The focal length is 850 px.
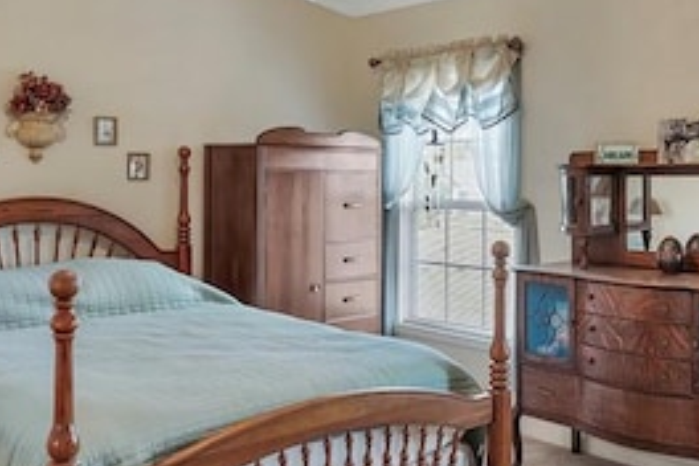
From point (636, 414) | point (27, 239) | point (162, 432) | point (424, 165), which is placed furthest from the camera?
point (424, 165)

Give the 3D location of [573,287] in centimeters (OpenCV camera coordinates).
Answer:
(100, 24, 374)

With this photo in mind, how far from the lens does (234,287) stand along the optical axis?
4824 mm

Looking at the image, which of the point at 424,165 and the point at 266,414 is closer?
the point at 266,414

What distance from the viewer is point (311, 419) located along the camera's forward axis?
2.58 metres

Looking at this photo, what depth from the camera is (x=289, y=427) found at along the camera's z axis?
2528 millimetres

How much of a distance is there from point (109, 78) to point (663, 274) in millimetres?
3026

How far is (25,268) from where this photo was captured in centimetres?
418

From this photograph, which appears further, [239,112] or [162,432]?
[239,112]

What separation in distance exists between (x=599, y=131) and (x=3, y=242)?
3052 mm

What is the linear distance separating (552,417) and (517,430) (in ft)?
0.76

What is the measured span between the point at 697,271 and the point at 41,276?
301 centimetres

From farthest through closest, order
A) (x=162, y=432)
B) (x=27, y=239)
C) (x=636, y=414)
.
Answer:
(x=27, y=239)
(x=636, y=414)
(x=162, y=432)

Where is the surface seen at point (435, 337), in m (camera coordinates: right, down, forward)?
(0.53, 0.64, 5.21)

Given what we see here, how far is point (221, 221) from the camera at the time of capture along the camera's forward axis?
4.93 m

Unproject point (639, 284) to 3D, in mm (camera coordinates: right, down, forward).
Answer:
(1205, 212, 3477)

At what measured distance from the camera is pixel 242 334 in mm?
3634

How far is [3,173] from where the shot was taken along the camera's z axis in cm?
436

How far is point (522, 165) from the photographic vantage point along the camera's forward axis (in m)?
4.61

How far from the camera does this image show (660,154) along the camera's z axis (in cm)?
386

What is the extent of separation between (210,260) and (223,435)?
8.92 feet

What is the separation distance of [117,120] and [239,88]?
81cm

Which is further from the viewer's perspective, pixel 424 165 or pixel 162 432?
pixel 424 165
